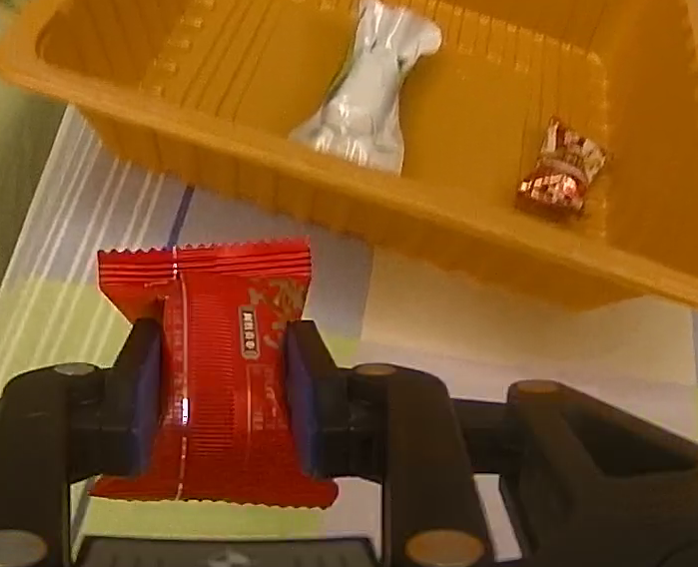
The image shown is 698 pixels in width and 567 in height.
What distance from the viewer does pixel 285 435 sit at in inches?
5.74

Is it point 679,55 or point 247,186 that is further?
point 679,55

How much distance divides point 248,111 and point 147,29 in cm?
5.9

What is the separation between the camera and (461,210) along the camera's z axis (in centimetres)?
23.0

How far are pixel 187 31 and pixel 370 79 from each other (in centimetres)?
9.6

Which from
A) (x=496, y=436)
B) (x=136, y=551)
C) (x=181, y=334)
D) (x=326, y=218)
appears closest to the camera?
(x=136, y=551)

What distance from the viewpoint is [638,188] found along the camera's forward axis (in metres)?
0.312

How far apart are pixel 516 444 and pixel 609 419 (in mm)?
13

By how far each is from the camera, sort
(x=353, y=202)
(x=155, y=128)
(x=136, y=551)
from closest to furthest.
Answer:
(x=136, y=551) → (x=155, y=128) → (x=353, y=202)

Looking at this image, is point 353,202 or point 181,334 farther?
point 353,202

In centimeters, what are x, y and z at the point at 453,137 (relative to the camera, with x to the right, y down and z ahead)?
(4.8, -6.5, 33.1)

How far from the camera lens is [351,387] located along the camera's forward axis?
0.110 m

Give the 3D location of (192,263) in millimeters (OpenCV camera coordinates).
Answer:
(-33, -4, 154)

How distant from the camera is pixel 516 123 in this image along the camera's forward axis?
343mm

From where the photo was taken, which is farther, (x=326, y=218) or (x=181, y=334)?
(x=326, y=218)

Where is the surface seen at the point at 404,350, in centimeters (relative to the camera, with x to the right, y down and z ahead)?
(2.1, 2.5, 27.7)

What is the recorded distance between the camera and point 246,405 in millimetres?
147

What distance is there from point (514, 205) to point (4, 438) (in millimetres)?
268

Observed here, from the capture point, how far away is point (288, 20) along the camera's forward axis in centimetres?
34.8

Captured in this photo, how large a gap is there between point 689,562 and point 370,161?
0.233m

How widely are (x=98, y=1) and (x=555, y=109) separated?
0.728 ft

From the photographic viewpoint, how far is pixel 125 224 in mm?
278

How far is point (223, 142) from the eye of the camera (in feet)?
0.735
